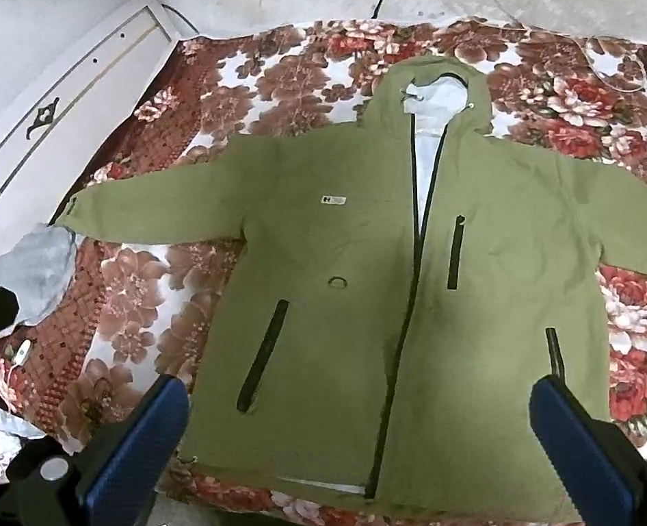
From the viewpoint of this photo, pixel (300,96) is 105.0 cm away.
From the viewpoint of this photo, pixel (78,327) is 74.5 cm away.
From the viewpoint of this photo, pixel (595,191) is 69.7 cm away.
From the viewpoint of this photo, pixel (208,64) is 119.3 cm away.
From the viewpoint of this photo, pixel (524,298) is 61.7 cm away.
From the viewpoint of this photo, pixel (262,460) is 54.3 cm away.
